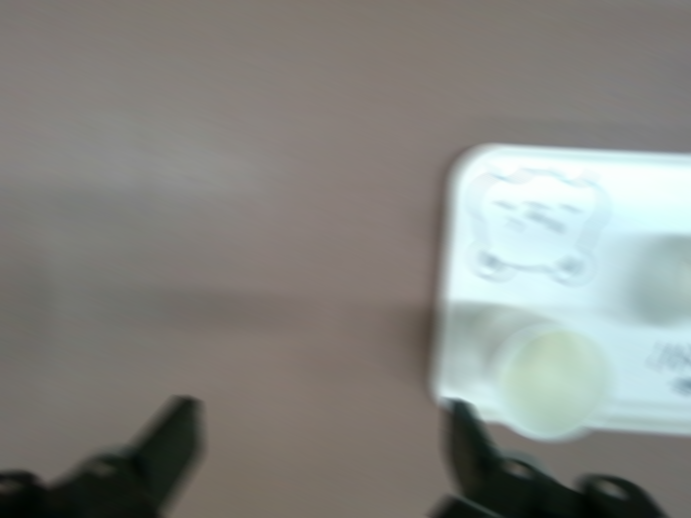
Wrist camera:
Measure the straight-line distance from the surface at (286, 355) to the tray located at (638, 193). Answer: about 31.1 centimetres
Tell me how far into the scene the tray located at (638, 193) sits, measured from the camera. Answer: about 32.3 centimetres
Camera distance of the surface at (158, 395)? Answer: about 36.9 centimetres
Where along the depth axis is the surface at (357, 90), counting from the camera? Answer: about 32.3 centimetres
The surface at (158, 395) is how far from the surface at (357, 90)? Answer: about 31.1 centimetres
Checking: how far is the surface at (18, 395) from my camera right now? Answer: about 37.6 centimetres
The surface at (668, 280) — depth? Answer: about 33.4 centimetres
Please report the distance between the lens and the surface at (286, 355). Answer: about 35.8 centimetres
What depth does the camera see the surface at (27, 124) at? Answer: about 33.8 centimetres
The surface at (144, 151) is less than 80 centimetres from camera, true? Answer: yes
